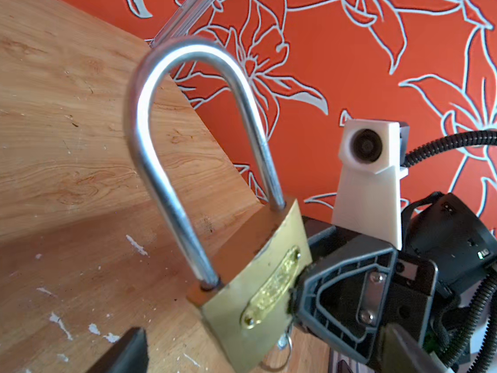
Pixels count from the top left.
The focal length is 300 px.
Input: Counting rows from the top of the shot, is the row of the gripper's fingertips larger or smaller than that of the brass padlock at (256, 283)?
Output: larger
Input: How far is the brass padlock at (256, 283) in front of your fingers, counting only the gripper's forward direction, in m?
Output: 0.020
